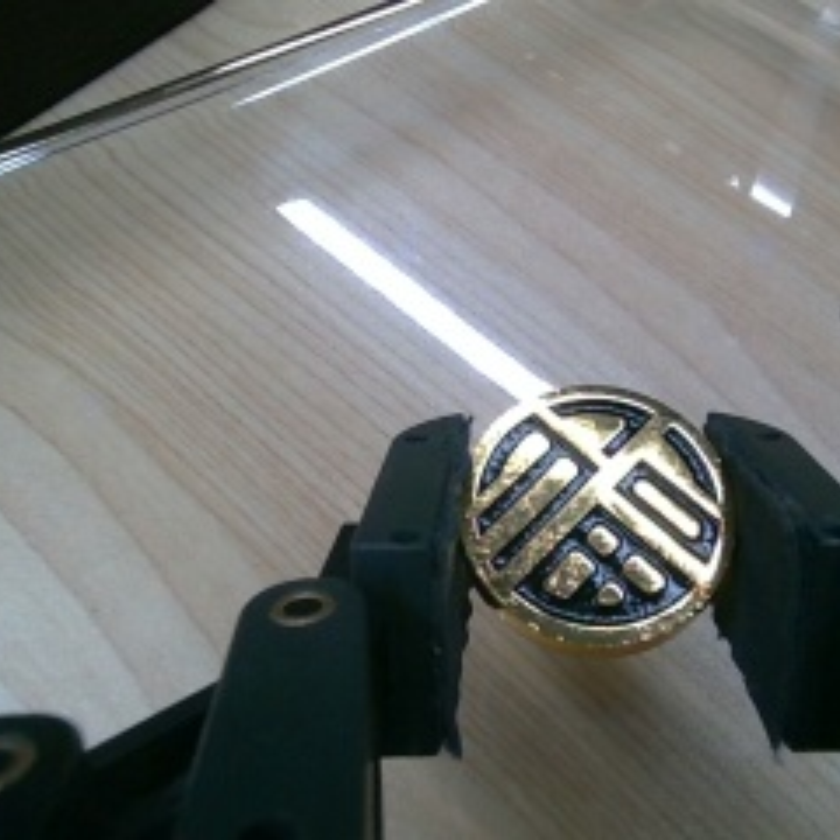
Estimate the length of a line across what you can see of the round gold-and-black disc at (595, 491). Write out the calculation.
True size: about 3.2 cm
Endpoints: (595, 386), (595, 649)
Size in pixels = 649 - 386 = 263 px
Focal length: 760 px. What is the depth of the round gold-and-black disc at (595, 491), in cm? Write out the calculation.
Distance = focal length * true size / size in pixels = 760 * 3.2 / 263 = 9.2 cm
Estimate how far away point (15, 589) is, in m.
0.132
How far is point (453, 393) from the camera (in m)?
0.149
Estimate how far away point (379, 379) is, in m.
0.149
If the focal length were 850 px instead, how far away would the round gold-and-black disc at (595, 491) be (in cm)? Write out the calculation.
Distance = focal length * true size / size in pixels = 850 * 3.2 / 263 = 10.3 cm
